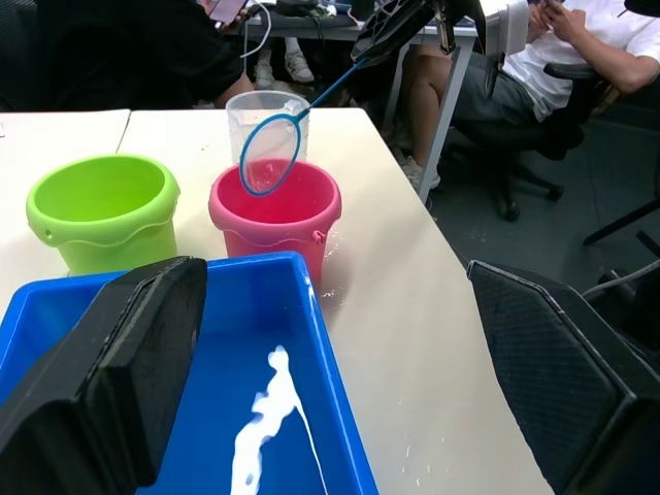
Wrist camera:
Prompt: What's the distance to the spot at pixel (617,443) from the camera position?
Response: I'd estimate 5.9 centimetres.

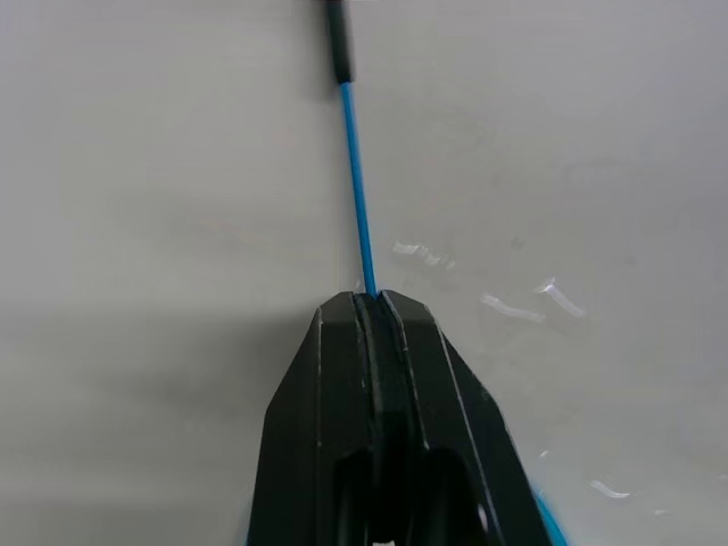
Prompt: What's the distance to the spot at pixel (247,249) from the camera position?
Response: I'd estimate 10.1 centimetres.

